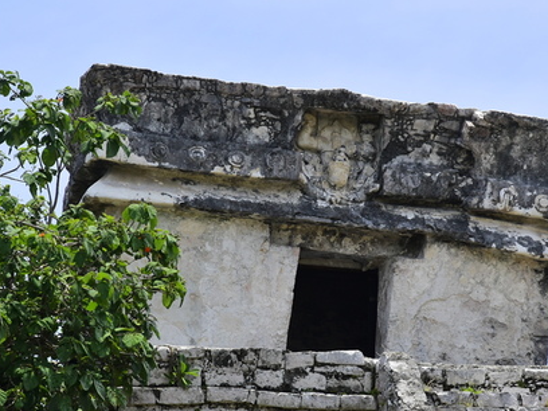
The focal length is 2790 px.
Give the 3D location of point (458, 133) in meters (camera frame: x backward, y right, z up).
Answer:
(-22.04, 1.46, 0.57)

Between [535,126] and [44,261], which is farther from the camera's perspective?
[535,126]

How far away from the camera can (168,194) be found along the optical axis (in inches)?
820

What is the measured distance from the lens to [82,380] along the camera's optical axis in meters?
14.7

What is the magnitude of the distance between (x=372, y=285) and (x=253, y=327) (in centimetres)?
665

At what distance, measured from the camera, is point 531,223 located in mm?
22214

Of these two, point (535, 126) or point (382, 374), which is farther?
point (535, 126)

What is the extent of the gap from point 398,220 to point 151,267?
5.94 metres

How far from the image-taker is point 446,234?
850 inches

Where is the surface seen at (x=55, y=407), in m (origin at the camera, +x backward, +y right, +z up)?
(-14.70, -1.15, -1.07)

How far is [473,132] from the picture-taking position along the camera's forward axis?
71.9 feet

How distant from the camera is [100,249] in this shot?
15.6m

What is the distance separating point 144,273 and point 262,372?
3.52 ft

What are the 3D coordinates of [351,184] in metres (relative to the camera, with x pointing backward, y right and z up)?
(-21.68, 0.60, 0.16)

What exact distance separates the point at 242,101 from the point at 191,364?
505cm

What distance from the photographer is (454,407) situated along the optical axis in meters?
16.3

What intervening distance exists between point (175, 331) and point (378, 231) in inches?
77.7

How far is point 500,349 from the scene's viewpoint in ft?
71.1

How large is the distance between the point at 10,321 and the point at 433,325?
741 centimetres

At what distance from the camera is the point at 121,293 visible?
15.3m

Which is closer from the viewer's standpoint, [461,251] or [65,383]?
[65,383]
